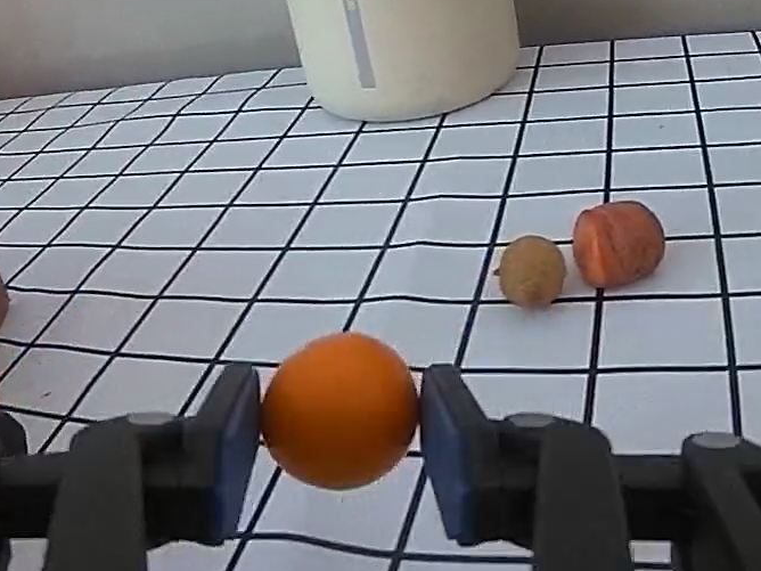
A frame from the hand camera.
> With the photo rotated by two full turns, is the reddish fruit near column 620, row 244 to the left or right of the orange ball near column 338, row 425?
right
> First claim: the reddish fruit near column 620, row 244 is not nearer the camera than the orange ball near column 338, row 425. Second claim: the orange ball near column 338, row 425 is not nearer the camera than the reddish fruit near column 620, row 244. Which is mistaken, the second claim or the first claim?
the second claim
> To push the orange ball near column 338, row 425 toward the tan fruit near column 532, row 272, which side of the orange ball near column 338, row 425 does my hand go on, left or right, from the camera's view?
left
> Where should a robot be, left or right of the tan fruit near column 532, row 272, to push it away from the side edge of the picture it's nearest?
right
